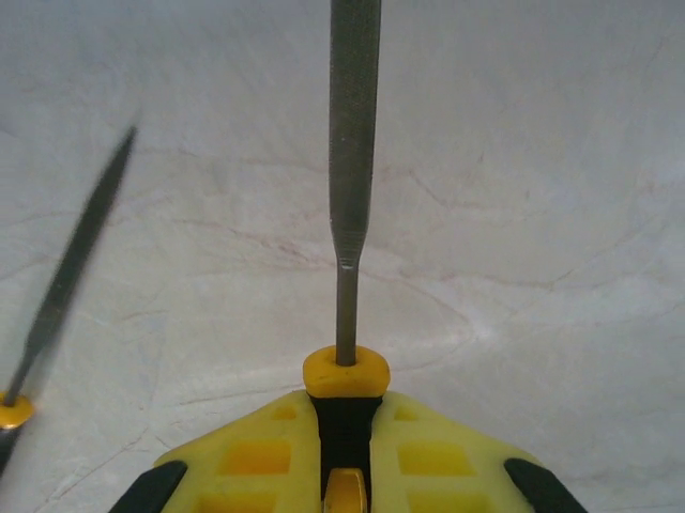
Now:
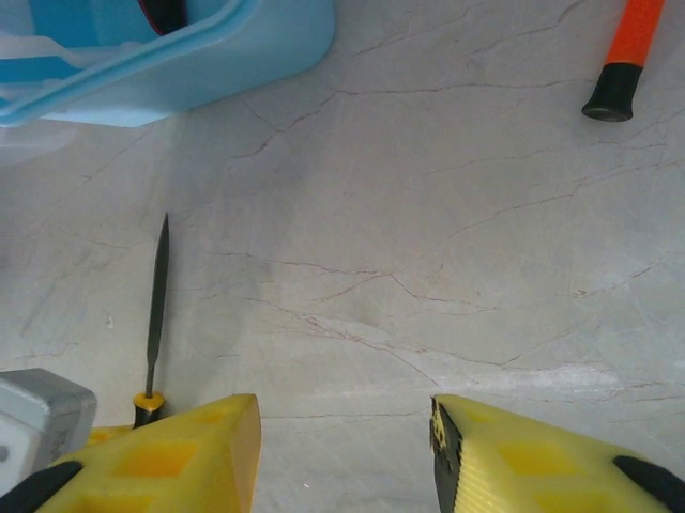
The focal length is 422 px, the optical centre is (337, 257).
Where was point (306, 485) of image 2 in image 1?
hidden
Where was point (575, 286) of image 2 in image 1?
[642, 179]
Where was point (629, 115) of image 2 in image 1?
out of view
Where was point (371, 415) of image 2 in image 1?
hidden
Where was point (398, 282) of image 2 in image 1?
[421, 184]
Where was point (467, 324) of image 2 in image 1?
[509, 236]
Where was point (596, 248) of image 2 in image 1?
[670, 130]
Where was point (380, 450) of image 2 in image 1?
hidden
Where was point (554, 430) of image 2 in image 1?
on the gripper
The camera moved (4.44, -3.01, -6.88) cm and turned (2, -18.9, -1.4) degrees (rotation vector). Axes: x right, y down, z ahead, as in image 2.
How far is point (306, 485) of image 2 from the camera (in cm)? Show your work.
Same point in image 1: hidden, so can't triangulate
Depth: about 23.0 cm
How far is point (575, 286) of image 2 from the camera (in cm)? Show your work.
Same point in image 1: (642, 179)
Lens distortion: small
With the camera's turn undone = (642, 179) rotated by (-2, 18.9, 1.4) degrees = (933, 179)
Shift in x = 933 - 575 = 358 px
Pixels from centre = 933 - 337 = 596 px
Depth = (focal length * move right - pixels from centre * move ahead) / shift = (422 * 4.44 - 596 * (-6.88)) / 358 = (1873.68 - (-4100.48)) / 358 = 5974.16 / 358 = 16.7 cm
